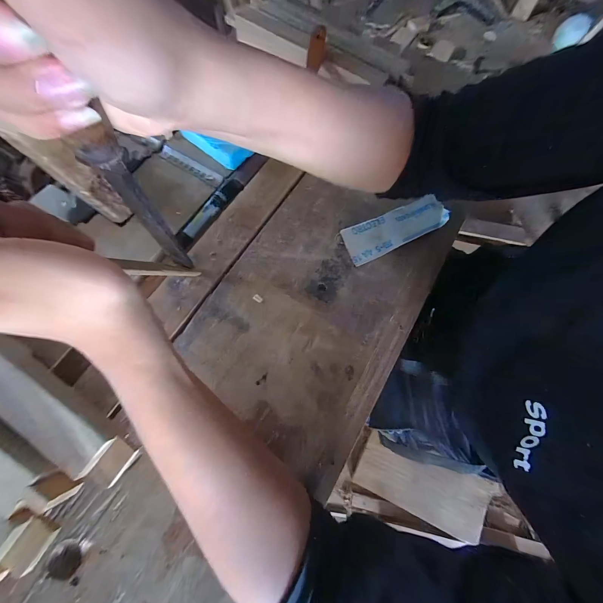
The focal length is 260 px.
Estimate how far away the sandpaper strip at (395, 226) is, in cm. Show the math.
Opposite edges: (347, 252), (448, 209)
Actual size ~ 14.7 cm
Apparent size = sqrt((448 - 347)**2 + (252 - 209)**2) = 110 px
Distance = focal length * actual size / apparent size = 260 * 14.7 / 110 = 34.7 cm
